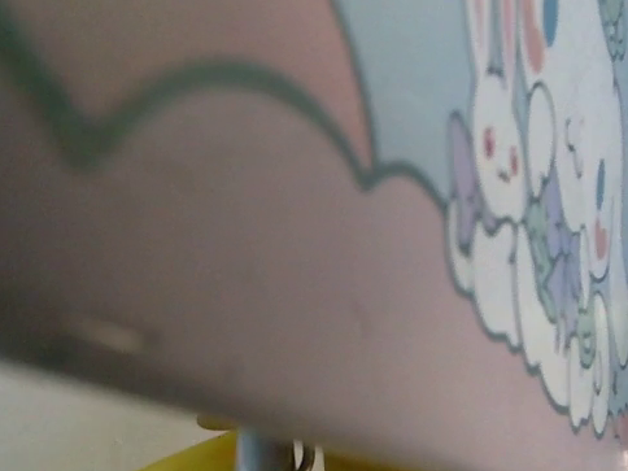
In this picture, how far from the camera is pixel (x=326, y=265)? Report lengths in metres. Depth: 0.045 metres.
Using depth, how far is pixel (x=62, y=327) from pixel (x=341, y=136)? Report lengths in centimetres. It's about 2.8 centimetres.
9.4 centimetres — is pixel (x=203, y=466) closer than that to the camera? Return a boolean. true
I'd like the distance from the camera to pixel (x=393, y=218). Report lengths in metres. Maybe 0.050 metres.
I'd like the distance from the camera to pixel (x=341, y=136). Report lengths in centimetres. Approximately 4.6 centimetres.
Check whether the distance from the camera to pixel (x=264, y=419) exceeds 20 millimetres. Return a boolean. true
